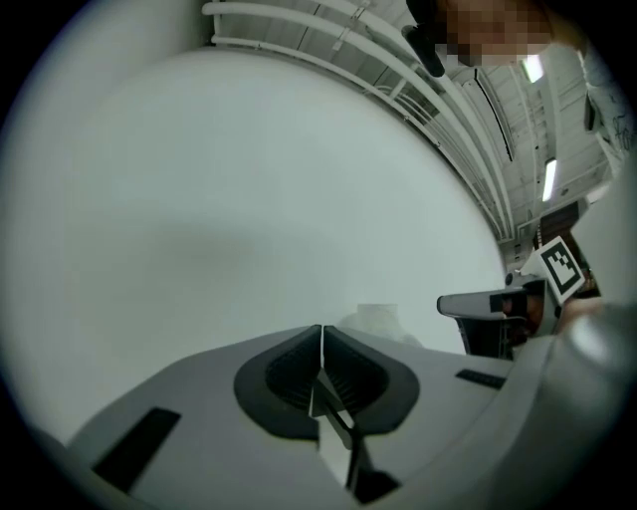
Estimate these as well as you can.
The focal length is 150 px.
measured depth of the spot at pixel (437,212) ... 36.6 cm.
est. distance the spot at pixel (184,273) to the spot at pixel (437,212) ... 55.8 cm.
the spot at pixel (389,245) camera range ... 24.7 cm.
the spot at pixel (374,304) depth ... 20.7 cm.
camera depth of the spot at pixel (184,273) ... 12.1 cm.
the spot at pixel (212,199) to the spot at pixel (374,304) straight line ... 25.2 cm.
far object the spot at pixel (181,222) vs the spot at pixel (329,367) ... The spot at pixel (181,222).
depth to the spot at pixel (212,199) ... 14.7 cm.
